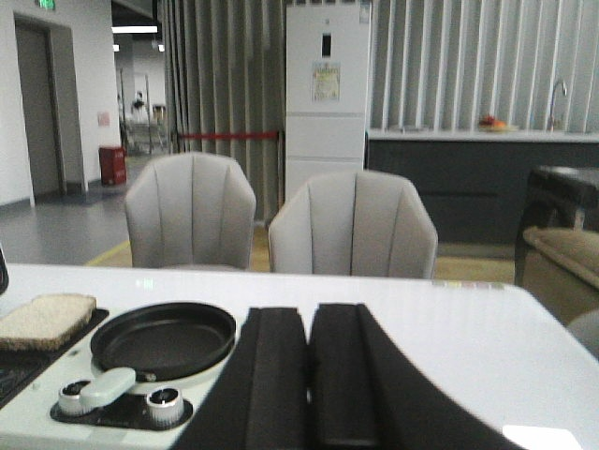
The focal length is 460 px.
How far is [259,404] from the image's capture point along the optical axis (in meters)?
0.078

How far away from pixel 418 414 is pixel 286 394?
2.3 cm

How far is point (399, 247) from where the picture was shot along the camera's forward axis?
4.342ft

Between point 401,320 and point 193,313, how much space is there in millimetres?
345

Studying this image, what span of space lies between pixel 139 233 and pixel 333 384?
1.767 m

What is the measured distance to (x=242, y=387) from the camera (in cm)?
8.2

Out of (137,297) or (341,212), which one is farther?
(341,212)

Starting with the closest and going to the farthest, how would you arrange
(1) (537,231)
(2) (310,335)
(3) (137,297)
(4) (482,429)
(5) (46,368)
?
(4) (482,429) → (2) (310,335) → (5) (46,368) → (3) (137,297) → (1) (537,231)

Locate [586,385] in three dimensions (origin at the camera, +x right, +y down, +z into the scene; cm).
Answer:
(36.4, 21.6, 58.4)

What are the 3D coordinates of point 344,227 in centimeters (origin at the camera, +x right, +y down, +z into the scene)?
(14.7, 4.1, 140.9)

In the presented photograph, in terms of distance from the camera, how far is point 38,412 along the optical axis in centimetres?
43.4

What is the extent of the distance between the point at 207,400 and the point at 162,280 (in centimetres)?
87.8

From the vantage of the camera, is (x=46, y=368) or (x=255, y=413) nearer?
(x=255, y=413)

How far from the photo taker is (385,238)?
1.360m

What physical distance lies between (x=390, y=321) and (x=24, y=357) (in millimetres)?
517

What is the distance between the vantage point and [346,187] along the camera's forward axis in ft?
4.676

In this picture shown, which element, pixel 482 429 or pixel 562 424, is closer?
pixel 482 429

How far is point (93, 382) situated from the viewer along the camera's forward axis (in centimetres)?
41.4

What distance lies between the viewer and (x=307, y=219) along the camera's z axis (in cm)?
139.0

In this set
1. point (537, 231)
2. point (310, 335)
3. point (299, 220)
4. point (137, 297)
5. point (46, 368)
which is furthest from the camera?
point (537, 231)

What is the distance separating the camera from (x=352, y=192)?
1.424 metres

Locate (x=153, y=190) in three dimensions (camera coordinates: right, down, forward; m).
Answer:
(-0.558, -0.090, 1.790)
